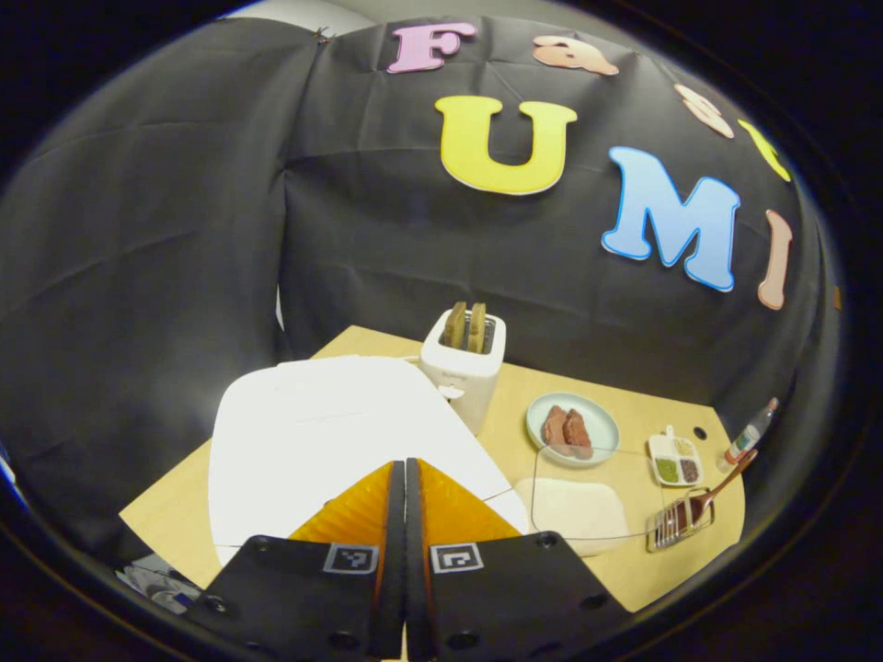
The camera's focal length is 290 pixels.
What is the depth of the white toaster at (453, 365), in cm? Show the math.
Physical size ~ 12.6 cm
Opposite edges: (420, 356), (496, 378)
Size in the image = sqrt((496 - 420)**2 + (378 - 356)**2) = 79 px
Distance from the camera = focal length * physical size / size in the image = 290 * 12.6 / 79 = 46.3 cm
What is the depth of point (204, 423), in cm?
78.7
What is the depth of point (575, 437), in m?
0.46
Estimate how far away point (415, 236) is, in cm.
71.5
